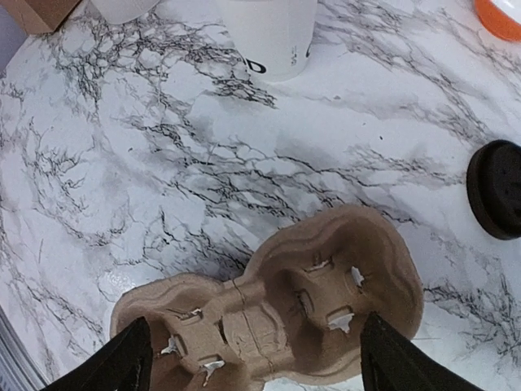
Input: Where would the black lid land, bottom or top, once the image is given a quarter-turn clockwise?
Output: Bottom
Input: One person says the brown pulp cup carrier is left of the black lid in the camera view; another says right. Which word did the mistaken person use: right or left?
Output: Right
